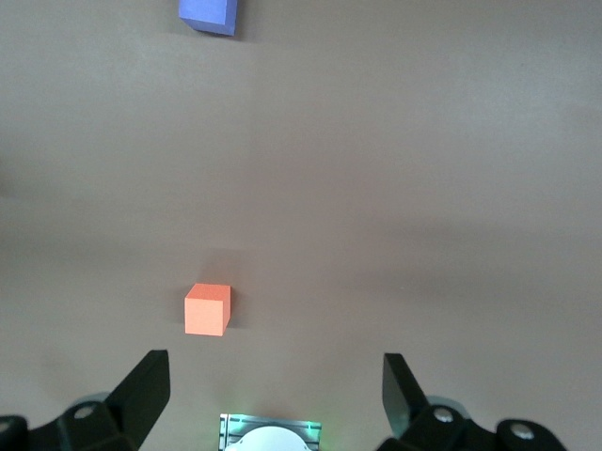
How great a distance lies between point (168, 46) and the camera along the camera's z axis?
522 millimetres

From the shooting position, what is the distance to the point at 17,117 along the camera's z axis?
55.0 centimetres

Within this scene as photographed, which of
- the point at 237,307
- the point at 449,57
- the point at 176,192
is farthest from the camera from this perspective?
the point at 237,307

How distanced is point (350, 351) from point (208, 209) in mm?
357

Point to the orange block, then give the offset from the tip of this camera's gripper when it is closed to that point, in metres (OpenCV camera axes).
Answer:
(207,309), offset (-0.139, 0.070, 0.405)

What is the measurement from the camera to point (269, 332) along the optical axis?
0.649 meters

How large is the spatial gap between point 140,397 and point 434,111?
544 millimetres

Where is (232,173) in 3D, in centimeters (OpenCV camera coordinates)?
(-11.1, -8.4, 57.2)

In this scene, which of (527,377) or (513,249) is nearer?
(513,249)

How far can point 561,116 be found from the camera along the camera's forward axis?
1.791 ft

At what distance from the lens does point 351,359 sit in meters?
0.664

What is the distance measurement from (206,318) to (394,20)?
0.525m

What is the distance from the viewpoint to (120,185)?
57.8 cm

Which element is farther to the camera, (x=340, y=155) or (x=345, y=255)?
(x=345, y=255)

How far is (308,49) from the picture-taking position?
1.714 feet

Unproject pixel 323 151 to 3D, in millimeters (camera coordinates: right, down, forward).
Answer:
(30, -116, 563)

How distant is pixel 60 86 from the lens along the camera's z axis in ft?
1.763

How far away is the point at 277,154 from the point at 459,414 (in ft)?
1.630

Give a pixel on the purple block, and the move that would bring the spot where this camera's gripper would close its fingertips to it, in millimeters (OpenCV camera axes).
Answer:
(209, 16), offset (-108, -327, 294)
